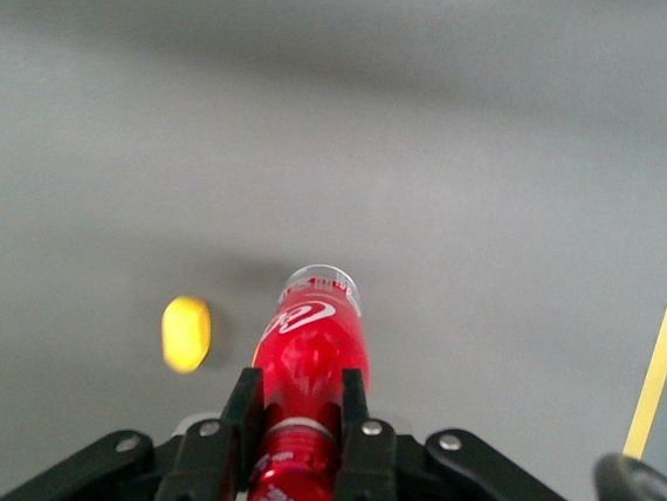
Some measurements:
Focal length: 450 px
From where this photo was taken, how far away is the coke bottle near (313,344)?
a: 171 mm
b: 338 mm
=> a
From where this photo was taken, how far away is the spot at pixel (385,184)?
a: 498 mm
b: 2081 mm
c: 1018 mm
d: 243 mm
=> a
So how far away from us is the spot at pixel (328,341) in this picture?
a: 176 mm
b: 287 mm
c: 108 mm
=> a
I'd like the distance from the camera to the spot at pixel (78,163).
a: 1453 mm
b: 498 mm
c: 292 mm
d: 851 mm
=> b
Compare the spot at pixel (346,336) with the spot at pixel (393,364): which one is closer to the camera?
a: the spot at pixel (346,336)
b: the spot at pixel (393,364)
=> a
